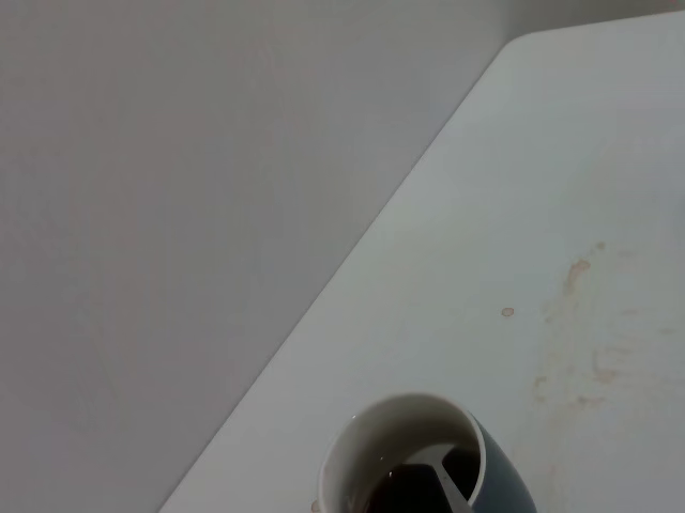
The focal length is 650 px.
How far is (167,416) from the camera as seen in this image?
1.501 ft

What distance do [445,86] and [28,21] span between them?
0.412m

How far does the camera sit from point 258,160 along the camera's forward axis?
1.594 ft

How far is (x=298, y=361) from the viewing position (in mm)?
513

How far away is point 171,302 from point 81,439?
0.102 metres

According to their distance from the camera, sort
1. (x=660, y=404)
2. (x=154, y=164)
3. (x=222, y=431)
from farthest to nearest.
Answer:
(x=222, y=431) → (x=154, y=164) → (x=660, y=404)

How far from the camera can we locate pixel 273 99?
0.488m

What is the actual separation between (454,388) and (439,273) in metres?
0.113

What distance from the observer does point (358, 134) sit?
0.565m

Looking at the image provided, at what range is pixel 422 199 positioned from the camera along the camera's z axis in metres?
0.587

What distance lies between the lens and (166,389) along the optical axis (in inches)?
17.86

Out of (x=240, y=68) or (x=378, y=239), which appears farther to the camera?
(x=378, y=239)

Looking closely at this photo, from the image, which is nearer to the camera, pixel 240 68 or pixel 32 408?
pixel 32 408

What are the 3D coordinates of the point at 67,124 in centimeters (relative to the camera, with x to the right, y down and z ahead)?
(-15.2, -7.7, 37.4)

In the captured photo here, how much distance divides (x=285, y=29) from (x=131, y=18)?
0.419ft

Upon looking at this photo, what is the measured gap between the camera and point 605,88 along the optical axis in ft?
1.925

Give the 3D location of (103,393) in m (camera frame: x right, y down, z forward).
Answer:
(-0.147, 0.086, 0.418)
